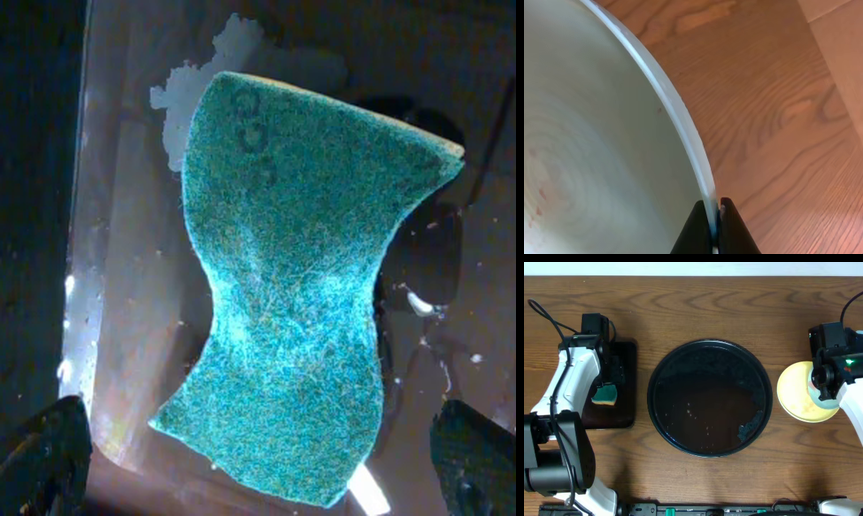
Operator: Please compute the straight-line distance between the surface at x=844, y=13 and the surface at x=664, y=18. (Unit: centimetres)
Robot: 31.7 centimetres
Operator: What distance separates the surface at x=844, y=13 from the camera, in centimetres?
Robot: 46.1 centimetres
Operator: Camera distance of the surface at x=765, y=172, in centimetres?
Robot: 39.3 centimetres
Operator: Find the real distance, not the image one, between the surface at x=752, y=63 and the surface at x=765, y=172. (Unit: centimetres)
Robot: 15.6 centimetres
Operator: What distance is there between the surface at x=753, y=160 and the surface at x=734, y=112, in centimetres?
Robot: 7.0 centimetres
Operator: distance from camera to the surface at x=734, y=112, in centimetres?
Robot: 37.9 centimetres
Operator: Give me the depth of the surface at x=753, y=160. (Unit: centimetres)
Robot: 38.3 centimetres
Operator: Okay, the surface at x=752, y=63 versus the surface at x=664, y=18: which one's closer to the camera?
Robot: the surface at x=664, y=18
